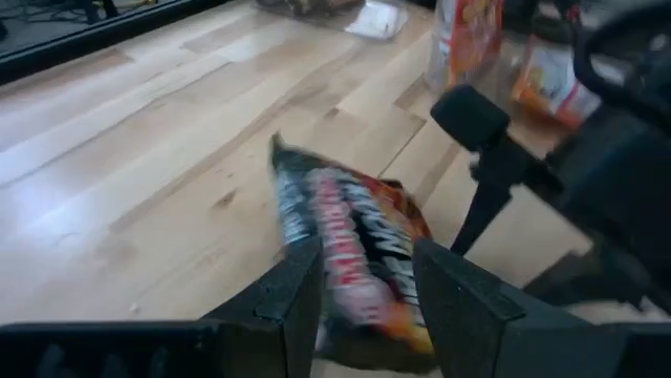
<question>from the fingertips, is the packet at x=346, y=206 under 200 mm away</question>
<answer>yep</answer>
